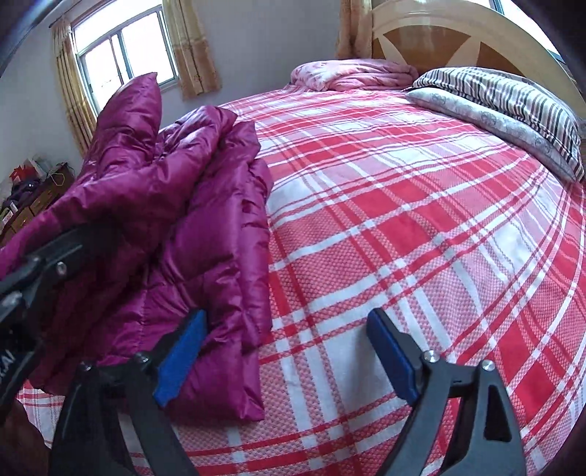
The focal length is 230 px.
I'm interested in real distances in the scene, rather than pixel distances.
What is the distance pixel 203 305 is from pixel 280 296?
0.047m

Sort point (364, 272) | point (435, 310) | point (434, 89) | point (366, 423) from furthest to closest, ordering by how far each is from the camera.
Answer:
1. point (434, 89)
2. point (364, 272)
3. point (435, 310)
4. point (366, 423)

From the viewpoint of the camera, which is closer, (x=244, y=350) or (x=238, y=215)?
(x=244, y=350)

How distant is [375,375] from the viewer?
9.4 cm

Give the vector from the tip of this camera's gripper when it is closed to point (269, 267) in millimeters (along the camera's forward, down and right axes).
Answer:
(23, -25, -12)

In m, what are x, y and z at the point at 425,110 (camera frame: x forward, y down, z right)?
(0.409, -0.356, 0.355)

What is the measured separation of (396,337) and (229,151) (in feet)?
0.599

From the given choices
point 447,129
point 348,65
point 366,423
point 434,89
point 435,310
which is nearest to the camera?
point 366,423

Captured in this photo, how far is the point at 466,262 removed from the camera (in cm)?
11.8

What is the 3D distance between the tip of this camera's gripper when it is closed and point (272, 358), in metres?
0.029

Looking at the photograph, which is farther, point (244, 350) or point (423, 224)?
point (423, 224)

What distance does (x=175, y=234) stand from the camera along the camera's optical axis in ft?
0.448

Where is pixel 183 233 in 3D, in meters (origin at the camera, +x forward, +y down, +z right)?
(0.135, -0.011, -0.066)

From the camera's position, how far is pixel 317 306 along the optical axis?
0.123 m

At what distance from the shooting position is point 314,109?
0.488 metres

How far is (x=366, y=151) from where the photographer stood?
0.839ft

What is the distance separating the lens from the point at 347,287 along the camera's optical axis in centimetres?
12.9

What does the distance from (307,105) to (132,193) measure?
0.603m

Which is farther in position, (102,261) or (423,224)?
(423,224)

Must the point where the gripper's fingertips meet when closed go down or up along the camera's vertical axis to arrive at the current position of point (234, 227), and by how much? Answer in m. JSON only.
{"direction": "up", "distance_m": 0.050}

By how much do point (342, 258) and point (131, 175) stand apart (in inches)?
5.37

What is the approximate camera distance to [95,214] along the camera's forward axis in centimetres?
7.7

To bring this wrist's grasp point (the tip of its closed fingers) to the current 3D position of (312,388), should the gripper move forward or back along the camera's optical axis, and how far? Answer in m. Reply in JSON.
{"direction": "back", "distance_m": 0.032}

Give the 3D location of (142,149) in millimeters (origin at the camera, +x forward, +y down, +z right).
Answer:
(123, -71, -101)

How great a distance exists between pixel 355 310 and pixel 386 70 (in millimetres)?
1057

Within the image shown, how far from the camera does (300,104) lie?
0.564 meters

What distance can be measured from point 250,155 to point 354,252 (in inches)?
4.63
